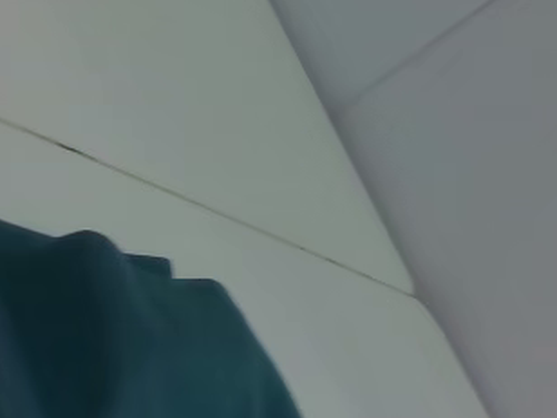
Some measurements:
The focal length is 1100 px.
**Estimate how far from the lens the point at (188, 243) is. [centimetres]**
57.8

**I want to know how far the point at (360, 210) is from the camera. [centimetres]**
92.0

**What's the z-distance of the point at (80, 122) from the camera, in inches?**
21.6

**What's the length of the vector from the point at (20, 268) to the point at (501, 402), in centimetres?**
58.1

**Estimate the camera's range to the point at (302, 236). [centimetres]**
74.9

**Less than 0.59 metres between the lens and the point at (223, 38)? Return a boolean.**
false

